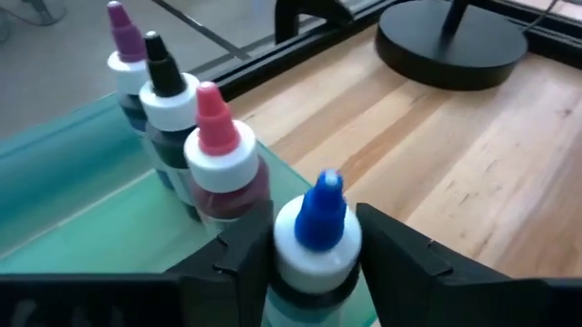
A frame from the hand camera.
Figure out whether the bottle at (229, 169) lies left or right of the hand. left
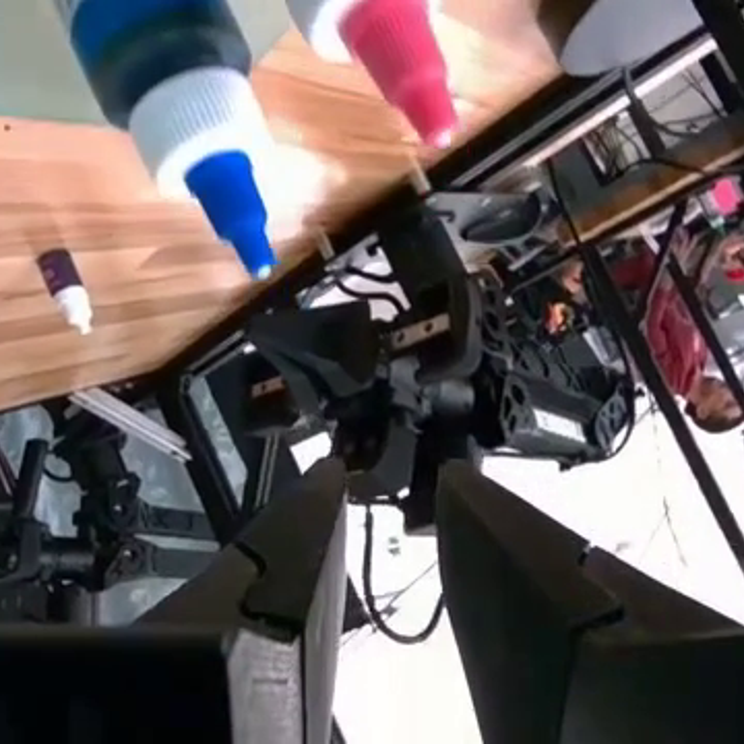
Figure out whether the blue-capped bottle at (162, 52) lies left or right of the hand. left
